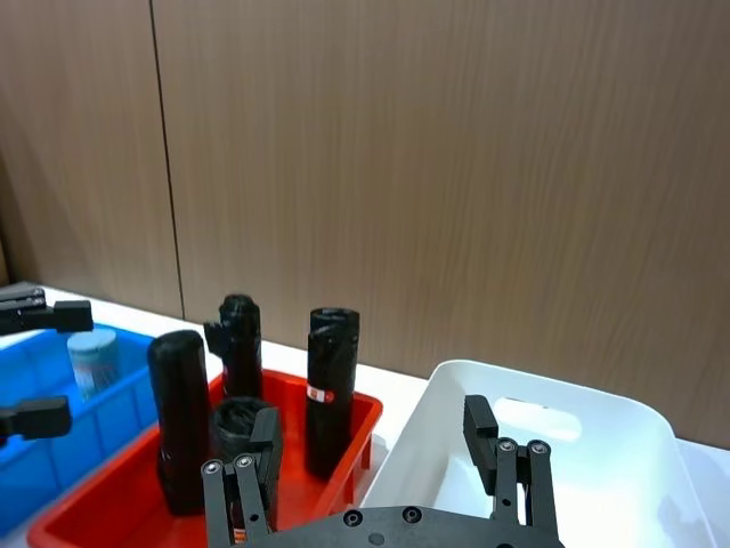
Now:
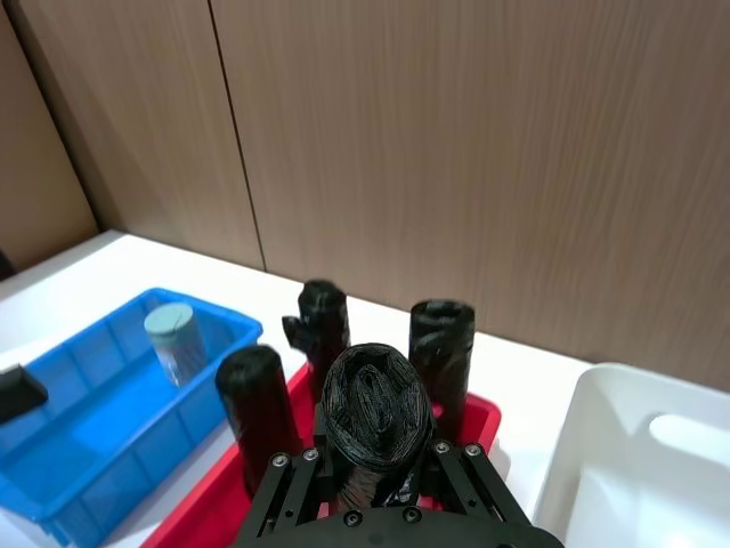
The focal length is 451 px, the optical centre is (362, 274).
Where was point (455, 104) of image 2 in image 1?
[352, 176]
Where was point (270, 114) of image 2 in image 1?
[203, 178]
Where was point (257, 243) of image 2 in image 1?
[178, 294]
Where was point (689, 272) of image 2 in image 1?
[522, 305]
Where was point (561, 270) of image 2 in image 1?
[435, 308]
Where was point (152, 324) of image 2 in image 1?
[74, 343]
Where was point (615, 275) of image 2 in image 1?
[473, 311]
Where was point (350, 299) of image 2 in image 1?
[262, 343]
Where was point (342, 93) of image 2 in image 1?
[266, 164]
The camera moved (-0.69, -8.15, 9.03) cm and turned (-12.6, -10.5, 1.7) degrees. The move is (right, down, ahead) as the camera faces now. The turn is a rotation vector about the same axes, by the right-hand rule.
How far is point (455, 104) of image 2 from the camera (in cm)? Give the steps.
Match in image 1: (352, 176)
Lens distortion: small
Without the rotation = (352, 176) rotated by (12.6, 10.5, -1.7) degrees = (433, 62)
Disparity in y = 62 − 104 = -42 px
Pixels from centre = 62 − 274 = -212 px
Depth = (focal length × move down − pixels from centre × move ahead) / disparity = (451 × (-8.15) − (-212) × 9.03) / (-42) = (-3675.65 − (-1914.36)) / (-42) = -1761.29 / (-42) = 41.9 cm
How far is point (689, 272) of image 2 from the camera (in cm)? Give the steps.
Match in image 1: (522, 305)
Lens distortion: small
Without the rotation = (522, 305) rotated by (12.6, 10.5, -1.7) degrees = (625, 197)
Disparity in y = 197 − 272 = -75 px
Pixels from centre = 197 − 274 = -77 px
Depth = (focal length × move down − pixels from centre × move ahead) / disparity = (451 × (-8.15) − (-77) × 9.03) / (-75) = (-3675.65 − (-695.31)) / (-75) = -2980.34 / (-75) = 39.7 cm
